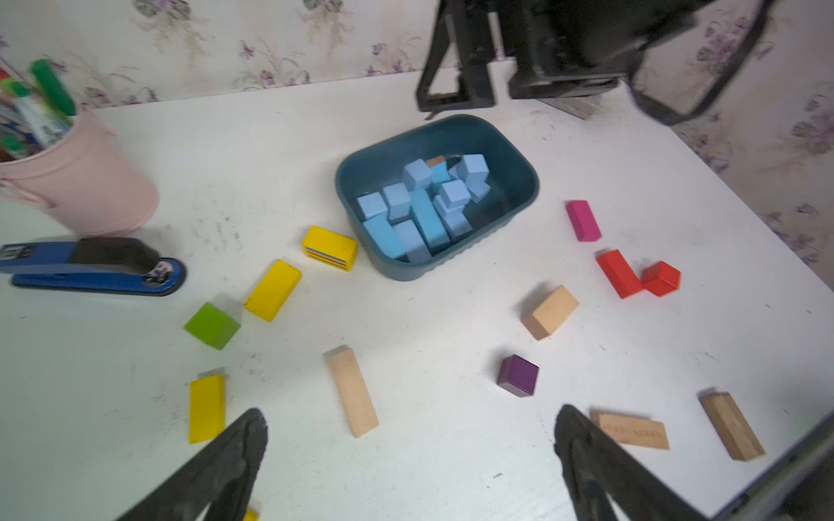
Input: How far does the arm still need to advance before the fingertips are even with the dark blue stapler at (89,268) (centimeters)?
Output: 18.0 cm
Input: Work out how far the gripper fingertips are from the plain wood block at (354,391). Measure in centimeters.
Output: 21.4 cm
Input: Along the viewing direction, how far away is the teal bin at (518,163) (centimeters)?
Output: 40.1 cm
Input: Sideways distance, fingertips to the dark blue stapler at (89,268) (centimeters)?
Output: Left by 30.6 cm
Input: need to line the fingers up with the teal bin at (518,163), which way, left or right?
Output: Right
